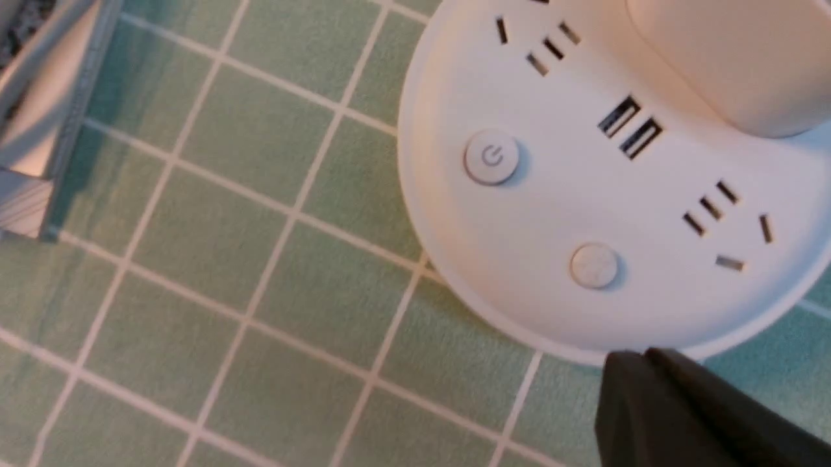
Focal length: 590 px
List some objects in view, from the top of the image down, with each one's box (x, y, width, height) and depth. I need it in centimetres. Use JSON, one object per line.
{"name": "white round power strip", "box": [399, 0, 432, 365], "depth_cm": 16.7}
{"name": "white plastic adapter", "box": [628, 0, 203, 137], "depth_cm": 13.2}
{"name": "grey metal object", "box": [0, 0, 122, 238], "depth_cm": 20.4}

